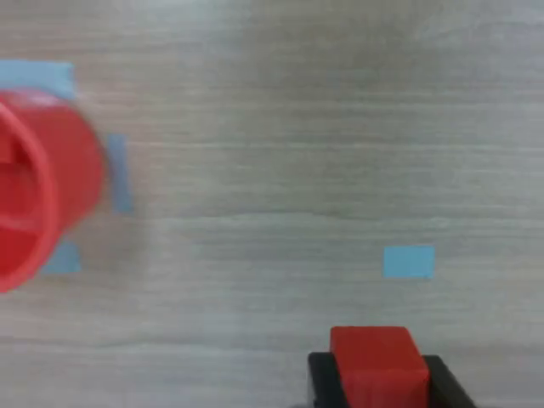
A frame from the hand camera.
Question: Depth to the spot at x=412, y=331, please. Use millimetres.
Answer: around 300 millimetres

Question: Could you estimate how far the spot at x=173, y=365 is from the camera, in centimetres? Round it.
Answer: around 32 centimetres

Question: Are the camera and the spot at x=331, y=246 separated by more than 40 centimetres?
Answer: no

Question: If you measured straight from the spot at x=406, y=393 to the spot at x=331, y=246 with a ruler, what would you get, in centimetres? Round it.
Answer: around 15 centimetres

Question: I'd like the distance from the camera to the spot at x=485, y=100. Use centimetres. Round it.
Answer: around 26 centimetres

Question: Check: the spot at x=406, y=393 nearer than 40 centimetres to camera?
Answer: yes

